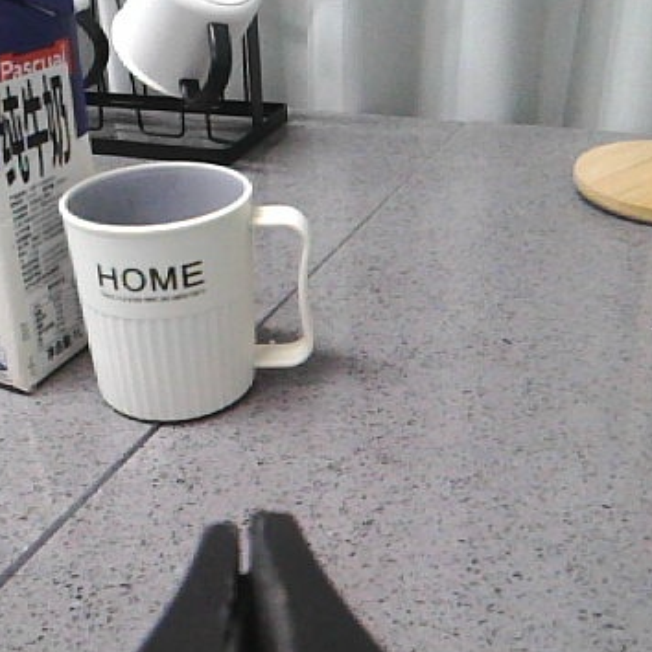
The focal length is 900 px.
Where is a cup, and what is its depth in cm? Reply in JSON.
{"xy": [161, 232], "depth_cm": 35.6}
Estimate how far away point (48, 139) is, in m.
0.40
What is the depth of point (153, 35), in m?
0.65
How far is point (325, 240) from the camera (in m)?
0.57
